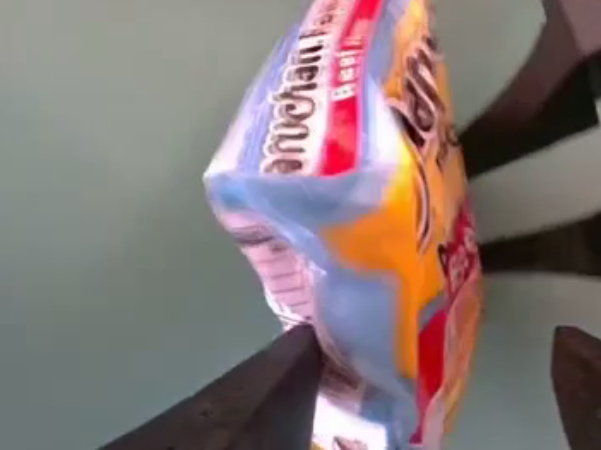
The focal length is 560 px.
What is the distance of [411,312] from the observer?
93 mm

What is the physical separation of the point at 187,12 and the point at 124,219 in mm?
76

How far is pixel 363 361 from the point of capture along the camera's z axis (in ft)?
0.316

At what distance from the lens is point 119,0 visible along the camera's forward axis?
0.620 ft

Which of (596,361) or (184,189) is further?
(184,189)

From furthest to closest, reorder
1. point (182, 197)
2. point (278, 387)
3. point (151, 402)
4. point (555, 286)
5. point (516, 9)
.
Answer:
1. point (516, 9)
2. point (555, 286)
3. point (182, 197)
4. point (151, 402)
5. point (278, 387)

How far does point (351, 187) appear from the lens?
8.7 cm

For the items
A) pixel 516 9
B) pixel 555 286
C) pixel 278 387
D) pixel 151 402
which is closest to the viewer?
pixel 278 387

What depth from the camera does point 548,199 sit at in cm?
21.8

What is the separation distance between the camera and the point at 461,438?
0.170 meters

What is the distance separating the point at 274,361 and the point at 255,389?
0.035 ft

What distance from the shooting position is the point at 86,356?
5.92 inches

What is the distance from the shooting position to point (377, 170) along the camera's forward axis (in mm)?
87

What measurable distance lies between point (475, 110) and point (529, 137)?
47 mm

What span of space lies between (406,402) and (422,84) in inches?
2.46

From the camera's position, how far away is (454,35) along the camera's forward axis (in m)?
0.230

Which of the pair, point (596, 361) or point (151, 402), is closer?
point (596, 361)

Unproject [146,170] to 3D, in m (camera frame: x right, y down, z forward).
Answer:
(-0.044, -0.016, 0.172)

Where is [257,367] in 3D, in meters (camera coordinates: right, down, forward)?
(-0.006, 0.022, 0.086)

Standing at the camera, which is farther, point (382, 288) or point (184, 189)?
point (184, 189)

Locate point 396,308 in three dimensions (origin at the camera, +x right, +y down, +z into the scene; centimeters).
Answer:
(1.6, 1.4, 9.3)

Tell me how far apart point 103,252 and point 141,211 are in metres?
0.016

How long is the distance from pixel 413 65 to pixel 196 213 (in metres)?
0.086
